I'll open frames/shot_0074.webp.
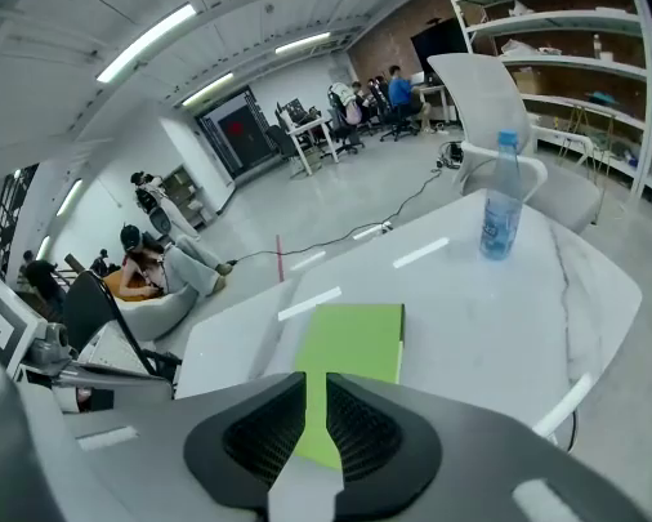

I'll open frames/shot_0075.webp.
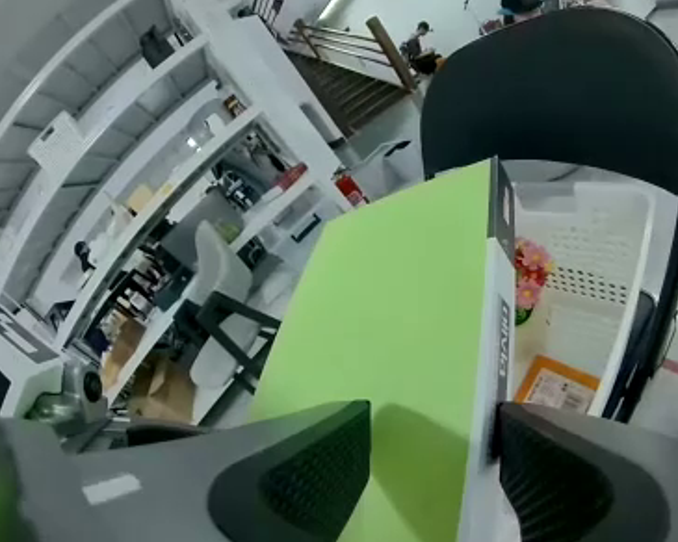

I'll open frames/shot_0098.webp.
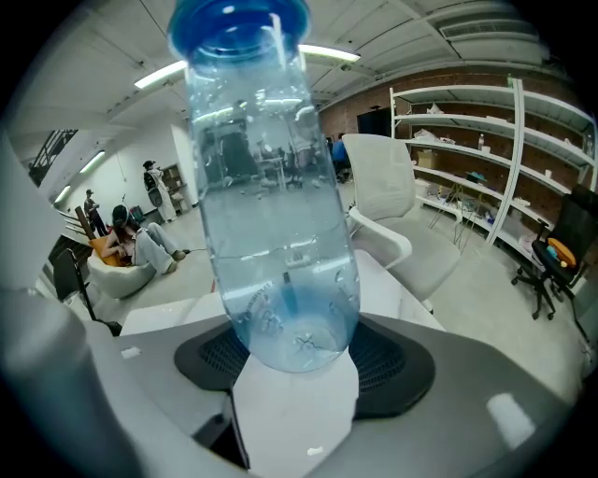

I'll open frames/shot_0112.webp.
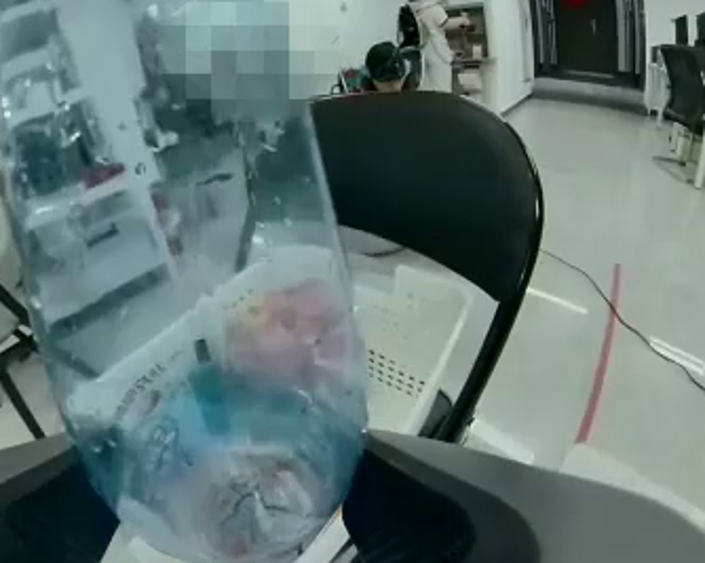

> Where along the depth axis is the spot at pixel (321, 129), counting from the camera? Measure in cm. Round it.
44
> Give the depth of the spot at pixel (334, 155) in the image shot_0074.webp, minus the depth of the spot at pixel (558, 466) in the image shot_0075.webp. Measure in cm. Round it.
290
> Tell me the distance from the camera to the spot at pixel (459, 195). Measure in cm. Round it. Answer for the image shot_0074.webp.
123
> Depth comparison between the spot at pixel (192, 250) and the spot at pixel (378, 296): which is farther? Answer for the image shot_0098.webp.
spot at pixel (192, 250)
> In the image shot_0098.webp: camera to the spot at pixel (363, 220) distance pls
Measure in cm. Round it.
48
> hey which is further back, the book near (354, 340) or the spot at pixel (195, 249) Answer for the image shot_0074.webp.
spot at pixel (195, 249)
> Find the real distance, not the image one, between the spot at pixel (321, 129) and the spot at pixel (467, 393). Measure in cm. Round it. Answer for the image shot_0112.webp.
38
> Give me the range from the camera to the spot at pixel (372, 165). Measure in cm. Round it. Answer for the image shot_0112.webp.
41
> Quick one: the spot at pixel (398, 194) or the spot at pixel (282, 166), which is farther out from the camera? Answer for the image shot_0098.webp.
spot at pixel (398, 194)
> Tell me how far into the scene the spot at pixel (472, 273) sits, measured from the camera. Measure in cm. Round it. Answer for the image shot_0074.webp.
32
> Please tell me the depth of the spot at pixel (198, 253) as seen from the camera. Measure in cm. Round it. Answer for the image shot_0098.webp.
141
